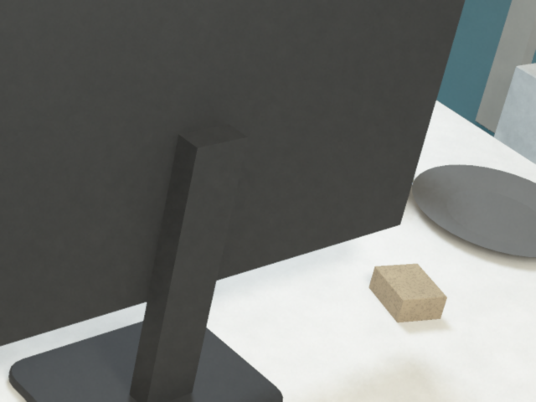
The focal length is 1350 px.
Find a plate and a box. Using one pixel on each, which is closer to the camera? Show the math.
Plate: pixel (481, 206), depth ≈ 172.8 cm
Box: pixel (407, 292), depth ≈ 145.6 cm
Depths: 145.6 < 172.8
Closer to the camera: box
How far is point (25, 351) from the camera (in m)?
1.280
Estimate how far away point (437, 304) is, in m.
1.465
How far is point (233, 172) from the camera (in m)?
1.142
